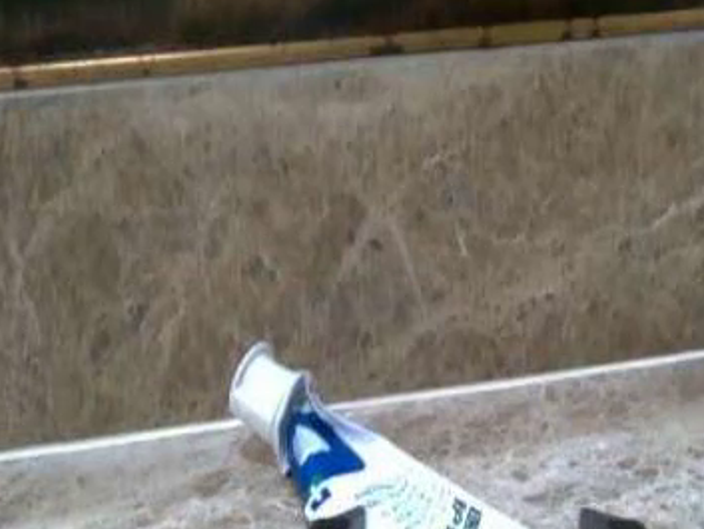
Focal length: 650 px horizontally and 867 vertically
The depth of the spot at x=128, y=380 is 0.317 m.
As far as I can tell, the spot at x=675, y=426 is 0.271 m from the camera.
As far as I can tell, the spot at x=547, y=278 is 0.310 m from the camera.
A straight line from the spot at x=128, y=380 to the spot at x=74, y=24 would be 0.117 m long.
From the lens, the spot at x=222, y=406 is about 0.321 m away.
